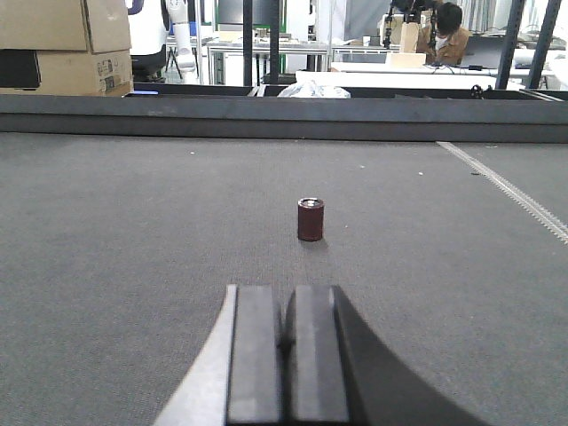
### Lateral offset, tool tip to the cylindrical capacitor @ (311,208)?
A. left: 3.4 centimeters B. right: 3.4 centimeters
B

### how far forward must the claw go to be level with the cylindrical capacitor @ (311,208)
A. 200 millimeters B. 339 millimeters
B

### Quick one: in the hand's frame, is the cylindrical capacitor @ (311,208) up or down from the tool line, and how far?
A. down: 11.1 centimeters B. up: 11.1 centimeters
A

